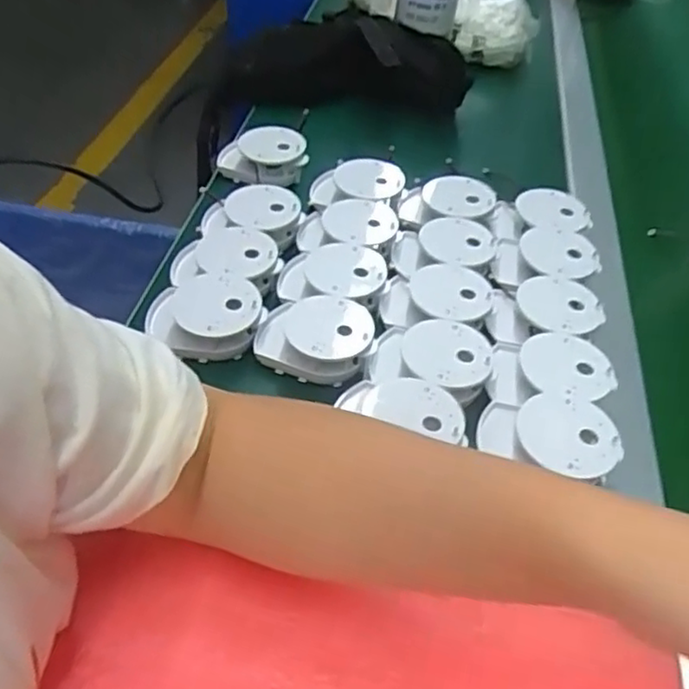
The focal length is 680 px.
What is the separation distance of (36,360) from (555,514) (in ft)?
0.650

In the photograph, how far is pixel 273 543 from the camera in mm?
317

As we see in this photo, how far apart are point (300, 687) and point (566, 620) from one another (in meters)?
0.139

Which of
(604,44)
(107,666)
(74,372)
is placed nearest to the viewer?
(74,372)

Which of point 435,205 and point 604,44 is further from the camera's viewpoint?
point 604,44

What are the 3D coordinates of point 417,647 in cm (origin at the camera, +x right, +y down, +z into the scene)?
(3.7, 15.3, 34.4)

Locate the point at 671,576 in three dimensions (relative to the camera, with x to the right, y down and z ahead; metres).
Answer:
(0.104, 0.074, 0.220)

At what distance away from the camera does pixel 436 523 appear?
0.880 ft

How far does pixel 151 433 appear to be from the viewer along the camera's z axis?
29.0cm

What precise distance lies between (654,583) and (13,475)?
0.728 feet

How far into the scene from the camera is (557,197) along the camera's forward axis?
2.009 ft

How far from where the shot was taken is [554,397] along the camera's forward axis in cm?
44.9

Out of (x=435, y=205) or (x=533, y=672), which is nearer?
(x=533, y=672)

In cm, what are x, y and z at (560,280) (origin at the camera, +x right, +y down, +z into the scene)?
(16.9, -5.0, 53.8)

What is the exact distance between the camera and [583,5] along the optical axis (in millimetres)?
1192

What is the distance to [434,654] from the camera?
342 millimetres

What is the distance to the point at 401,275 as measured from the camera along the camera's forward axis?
1.799 feet

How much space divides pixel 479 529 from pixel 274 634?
146 millimetres

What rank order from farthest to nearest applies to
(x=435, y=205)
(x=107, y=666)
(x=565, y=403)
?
(x=435, y=205) → (x=565, y=403) → (x=107, y=666)

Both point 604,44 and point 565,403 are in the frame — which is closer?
point 565,403

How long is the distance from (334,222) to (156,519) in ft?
1.011

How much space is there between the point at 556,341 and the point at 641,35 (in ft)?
3.342

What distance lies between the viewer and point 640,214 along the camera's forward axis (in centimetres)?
133.6
